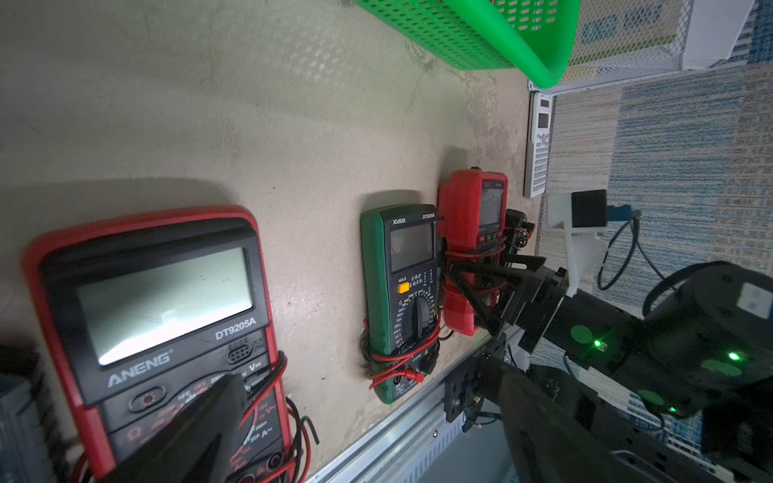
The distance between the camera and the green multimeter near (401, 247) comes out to twenty-three centimetres.
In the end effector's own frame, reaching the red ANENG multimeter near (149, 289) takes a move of ten centimetres to the left, two centimetres up and three centimetres forward.
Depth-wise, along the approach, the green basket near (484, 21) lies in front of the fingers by twelve centimetres.
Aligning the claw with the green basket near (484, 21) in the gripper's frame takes six centimetres to the right and twelve centimetres up.
